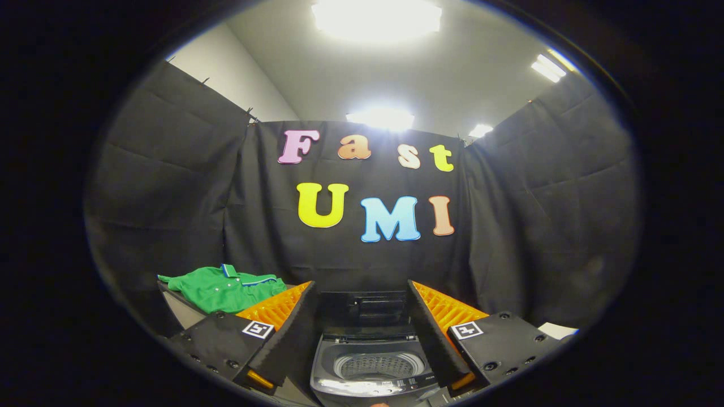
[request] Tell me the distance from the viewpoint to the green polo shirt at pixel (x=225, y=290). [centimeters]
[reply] around 33.0 cm
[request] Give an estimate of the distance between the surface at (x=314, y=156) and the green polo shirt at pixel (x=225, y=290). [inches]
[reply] around 44.3 in
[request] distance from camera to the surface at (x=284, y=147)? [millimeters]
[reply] around 1175 mm
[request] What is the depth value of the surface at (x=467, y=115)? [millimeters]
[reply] around 2253 mm
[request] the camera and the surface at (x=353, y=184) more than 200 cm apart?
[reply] nope
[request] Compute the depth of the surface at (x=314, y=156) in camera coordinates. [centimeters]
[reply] around 122.7 cm
